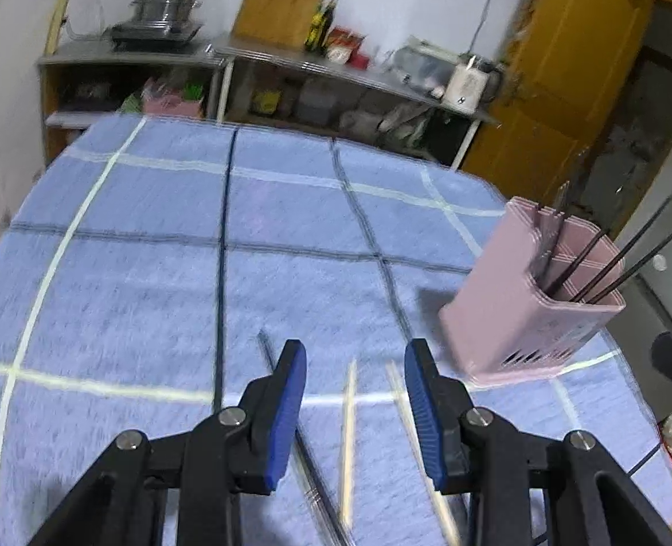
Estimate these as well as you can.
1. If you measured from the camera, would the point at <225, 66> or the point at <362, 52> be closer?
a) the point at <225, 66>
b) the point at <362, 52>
a
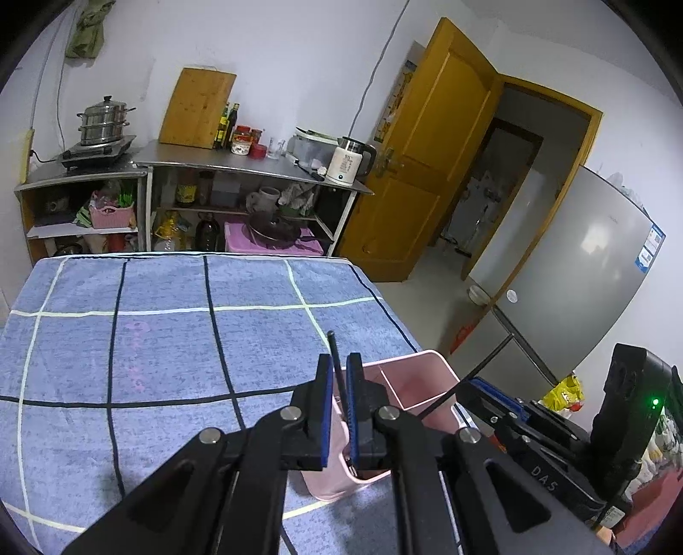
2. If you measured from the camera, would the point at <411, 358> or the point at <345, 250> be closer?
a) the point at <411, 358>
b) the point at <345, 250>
a
